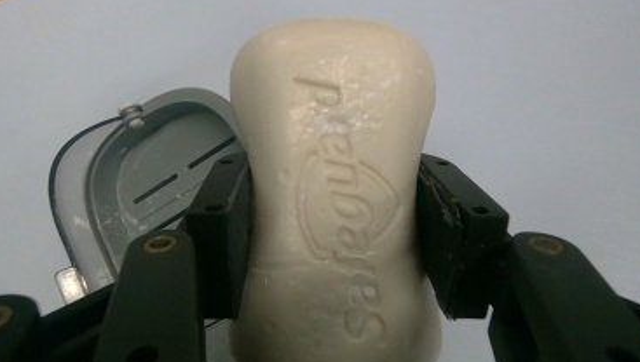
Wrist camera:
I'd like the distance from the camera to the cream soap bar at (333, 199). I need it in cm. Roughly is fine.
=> 9
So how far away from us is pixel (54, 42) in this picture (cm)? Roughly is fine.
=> 20
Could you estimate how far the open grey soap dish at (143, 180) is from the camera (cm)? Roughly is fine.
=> 16
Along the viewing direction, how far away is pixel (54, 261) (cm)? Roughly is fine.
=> 18
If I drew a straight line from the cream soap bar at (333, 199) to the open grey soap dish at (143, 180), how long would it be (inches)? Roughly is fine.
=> 4
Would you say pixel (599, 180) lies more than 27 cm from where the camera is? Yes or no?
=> No.
